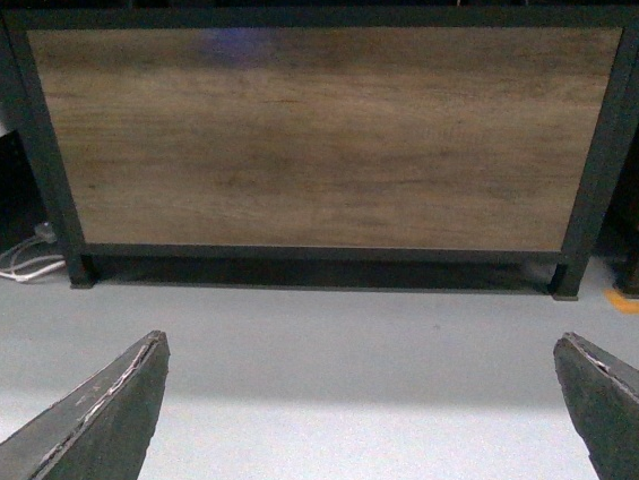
The depth of the spot at pixel (154,374) is 92 mm.
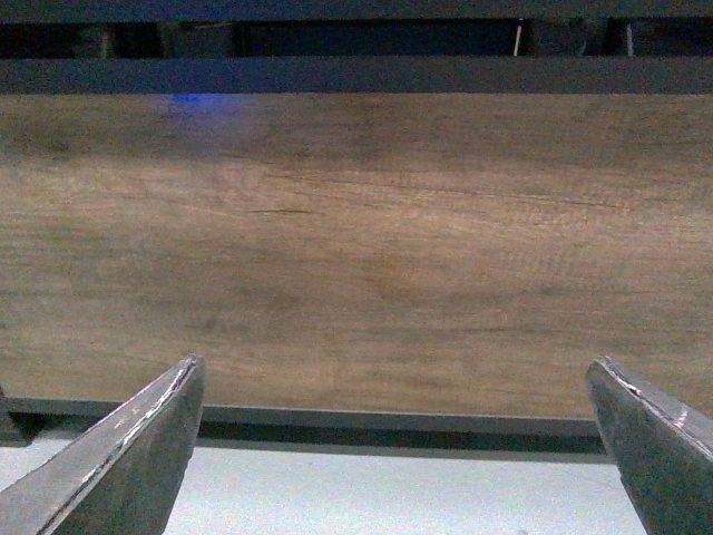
The depth of the spot at pixel (430,113) is 378 mm.
